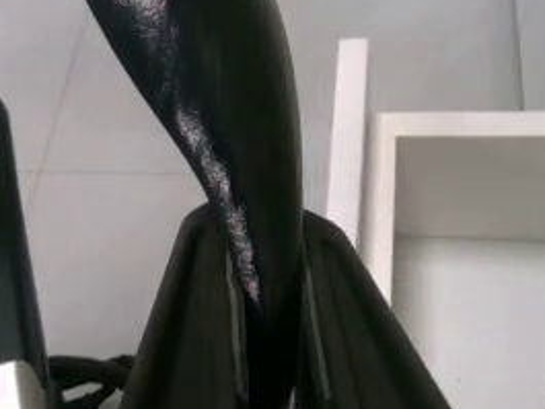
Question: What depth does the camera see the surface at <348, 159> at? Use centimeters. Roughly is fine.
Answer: 39 cm

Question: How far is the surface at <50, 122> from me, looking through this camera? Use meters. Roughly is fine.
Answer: 1.19 m

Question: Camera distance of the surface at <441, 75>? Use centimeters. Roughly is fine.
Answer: 100 cm

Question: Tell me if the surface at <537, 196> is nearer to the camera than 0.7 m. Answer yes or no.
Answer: yes

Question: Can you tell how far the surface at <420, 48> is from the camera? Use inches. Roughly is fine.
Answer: 40 in

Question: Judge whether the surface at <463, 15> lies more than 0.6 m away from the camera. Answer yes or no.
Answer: yes

